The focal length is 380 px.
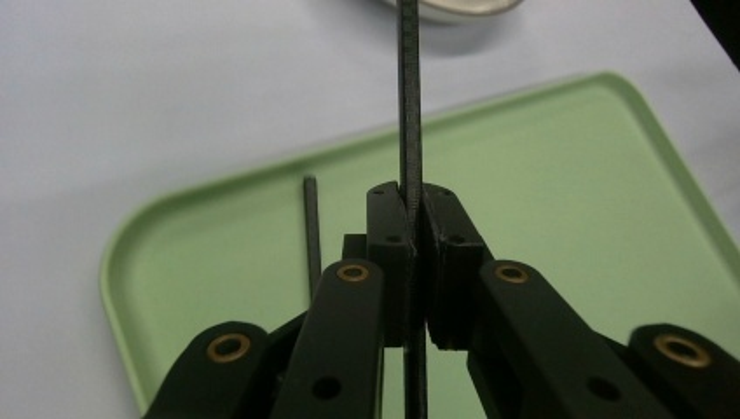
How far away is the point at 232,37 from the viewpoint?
8.15 inches

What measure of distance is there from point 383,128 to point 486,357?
0.548 feet

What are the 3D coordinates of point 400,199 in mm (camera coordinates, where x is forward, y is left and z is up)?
(97, -8, 3)

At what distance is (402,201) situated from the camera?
97mm

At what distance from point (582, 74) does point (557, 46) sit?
30 mm

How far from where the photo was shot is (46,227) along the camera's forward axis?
15.1 centimetres

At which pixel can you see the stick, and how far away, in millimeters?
(411, 105), 97 millimeters

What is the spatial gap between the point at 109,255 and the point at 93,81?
89mm

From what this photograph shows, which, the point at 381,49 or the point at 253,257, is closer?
the point at 253,257

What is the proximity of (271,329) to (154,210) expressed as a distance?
7.0 cm

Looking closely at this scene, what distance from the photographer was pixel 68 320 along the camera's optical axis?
0.475 ft

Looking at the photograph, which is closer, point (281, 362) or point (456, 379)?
point (281, 362)

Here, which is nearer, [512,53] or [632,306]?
[632,306]

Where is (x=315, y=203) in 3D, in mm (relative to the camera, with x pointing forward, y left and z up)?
(187, 27, 3)

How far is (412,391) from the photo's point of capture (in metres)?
0.088

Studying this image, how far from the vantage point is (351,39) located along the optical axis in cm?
23.5

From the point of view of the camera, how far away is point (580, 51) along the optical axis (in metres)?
0.314

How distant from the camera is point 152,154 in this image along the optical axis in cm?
17.4
